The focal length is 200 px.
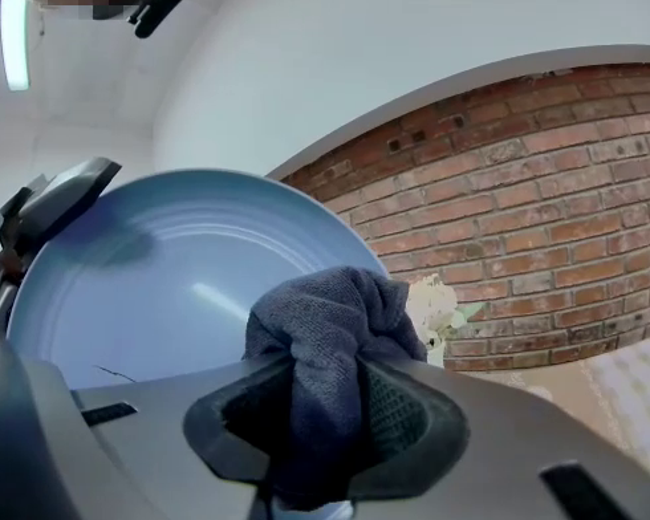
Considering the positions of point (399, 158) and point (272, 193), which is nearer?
point (272, 193)

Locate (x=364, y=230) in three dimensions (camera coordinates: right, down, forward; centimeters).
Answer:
(13.9, -10.5, 69.5)

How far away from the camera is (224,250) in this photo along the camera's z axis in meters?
0.141

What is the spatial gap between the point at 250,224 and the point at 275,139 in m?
0.670

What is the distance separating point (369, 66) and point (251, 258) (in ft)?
1.999

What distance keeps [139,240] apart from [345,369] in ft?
0.518

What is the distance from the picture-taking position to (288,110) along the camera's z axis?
0.590 metres

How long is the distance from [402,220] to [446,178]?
7.31 inches

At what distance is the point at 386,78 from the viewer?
0.390 metres

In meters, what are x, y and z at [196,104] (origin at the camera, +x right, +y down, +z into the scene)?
(-0.905, -1.086, 1.030)

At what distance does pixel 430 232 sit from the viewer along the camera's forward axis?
566 millimetres

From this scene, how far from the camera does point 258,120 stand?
0.688 meters

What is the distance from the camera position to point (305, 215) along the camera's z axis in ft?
0.458

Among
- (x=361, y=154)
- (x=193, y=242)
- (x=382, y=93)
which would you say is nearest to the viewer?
(x=193, y=242)

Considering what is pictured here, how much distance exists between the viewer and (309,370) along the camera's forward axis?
8.3 cm

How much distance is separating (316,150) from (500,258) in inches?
26.12

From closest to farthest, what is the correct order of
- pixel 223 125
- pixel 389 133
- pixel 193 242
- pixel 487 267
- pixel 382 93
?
1. pixel 193 242
2. pixel 382 93
3. pixel 487 267
4. pixel 389 133
5. pixel 223 125

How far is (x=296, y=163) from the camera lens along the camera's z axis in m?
0.698

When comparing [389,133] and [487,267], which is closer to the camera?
[487,267]

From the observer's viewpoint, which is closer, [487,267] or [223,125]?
[487,267]

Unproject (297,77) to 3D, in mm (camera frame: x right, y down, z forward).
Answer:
(-94, -632, 538)

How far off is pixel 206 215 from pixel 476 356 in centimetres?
79.3

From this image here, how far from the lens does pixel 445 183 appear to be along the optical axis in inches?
20.13
